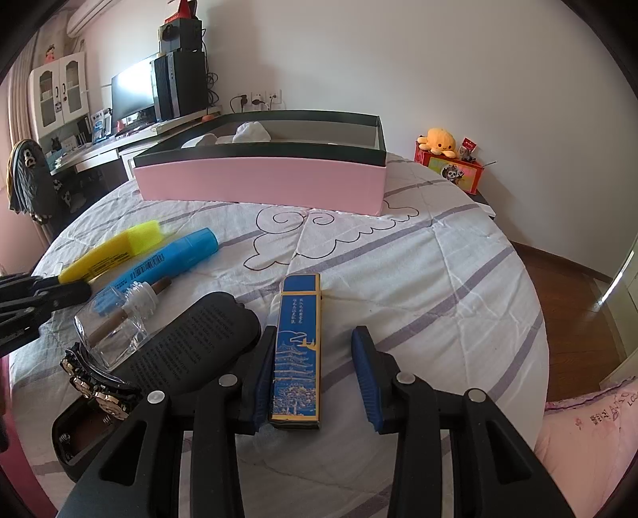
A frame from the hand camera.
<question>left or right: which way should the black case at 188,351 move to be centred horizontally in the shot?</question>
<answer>Right.</answer>
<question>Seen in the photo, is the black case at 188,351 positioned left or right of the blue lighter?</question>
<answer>Left.</answer>
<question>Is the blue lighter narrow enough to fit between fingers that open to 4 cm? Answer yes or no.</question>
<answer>Yes.</answer>
